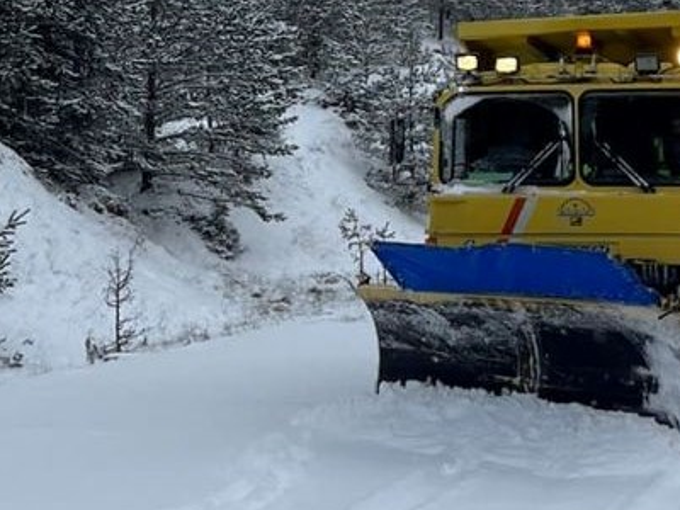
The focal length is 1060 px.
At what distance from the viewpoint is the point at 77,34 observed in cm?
1981

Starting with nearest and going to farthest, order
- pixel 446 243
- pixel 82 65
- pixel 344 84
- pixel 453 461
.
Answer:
pixel 453 461, pixel 446 243, pixel 82 65, pixel 344 84

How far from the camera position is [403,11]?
37341 millimetres

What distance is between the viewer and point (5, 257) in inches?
514

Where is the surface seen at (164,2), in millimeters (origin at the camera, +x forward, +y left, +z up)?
(22346, 3703, 5353)

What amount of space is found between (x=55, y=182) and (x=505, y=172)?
46.2 ft

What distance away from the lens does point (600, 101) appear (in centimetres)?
767

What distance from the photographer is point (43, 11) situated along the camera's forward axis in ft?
61.2

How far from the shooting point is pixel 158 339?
15473mm

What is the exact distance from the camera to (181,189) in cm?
2328

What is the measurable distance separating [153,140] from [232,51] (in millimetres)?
2488

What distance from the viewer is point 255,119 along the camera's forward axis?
2293cm

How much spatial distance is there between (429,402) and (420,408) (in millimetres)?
78

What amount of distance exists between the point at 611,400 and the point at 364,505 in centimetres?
208

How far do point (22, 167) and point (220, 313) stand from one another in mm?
4176

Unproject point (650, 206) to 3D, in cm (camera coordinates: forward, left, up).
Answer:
(745, -221, 35)

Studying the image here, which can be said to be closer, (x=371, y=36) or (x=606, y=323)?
(x=606, y=323)

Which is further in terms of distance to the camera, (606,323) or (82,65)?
(82,65)

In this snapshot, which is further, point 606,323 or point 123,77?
point 123,77

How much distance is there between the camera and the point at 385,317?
7503mm

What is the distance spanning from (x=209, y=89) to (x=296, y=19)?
11.7m

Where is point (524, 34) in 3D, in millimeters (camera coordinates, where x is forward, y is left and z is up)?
(8598, -1526, 1820)

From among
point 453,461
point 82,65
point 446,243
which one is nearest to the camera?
point 453,461
